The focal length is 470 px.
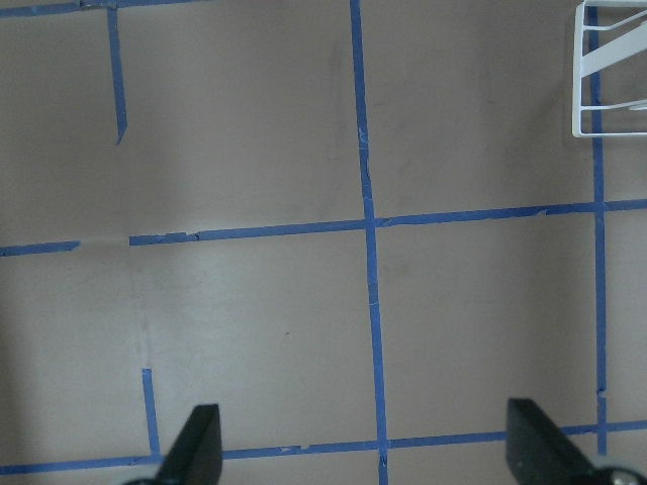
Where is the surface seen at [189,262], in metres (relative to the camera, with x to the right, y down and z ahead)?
(-0.146, 0.024, 0.488)

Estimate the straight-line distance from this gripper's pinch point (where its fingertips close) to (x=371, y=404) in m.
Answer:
0.363

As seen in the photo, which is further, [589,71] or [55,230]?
[55,230]

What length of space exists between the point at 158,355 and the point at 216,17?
35.3 centimetres

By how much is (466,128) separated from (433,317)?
0.199 metres

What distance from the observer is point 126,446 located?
1.657 ft

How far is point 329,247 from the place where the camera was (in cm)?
48.7

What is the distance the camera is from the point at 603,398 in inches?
19.75

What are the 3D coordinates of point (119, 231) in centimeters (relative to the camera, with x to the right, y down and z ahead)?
(-21.7, -0.8, 48.4)

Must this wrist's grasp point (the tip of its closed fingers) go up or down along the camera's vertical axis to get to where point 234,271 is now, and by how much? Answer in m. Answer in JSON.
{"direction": "up", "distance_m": 0.027}

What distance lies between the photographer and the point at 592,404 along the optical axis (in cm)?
50.2

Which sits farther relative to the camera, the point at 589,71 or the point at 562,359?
the point at 562,359

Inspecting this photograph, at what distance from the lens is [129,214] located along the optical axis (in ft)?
1.584

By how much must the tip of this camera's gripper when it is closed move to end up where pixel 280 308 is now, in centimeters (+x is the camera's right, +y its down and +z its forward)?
(-6.2, 1.3, 33.3)

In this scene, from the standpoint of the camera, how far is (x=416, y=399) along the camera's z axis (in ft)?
1.645

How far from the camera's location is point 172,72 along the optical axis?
47.1 centimetres

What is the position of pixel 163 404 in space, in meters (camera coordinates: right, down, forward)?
(-0.178, 0.178, 0.501)

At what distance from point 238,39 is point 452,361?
0.399 meters

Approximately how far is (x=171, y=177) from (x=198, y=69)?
0.113m

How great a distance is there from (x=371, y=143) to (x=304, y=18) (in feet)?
0.463

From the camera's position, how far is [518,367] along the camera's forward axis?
49.8cm

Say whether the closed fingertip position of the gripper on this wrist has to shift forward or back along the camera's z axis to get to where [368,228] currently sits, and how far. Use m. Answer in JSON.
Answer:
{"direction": "forward", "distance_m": 0.326}

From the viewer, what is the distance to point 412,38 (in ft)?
1.537

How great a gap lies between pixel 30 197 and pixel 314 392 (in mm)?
359
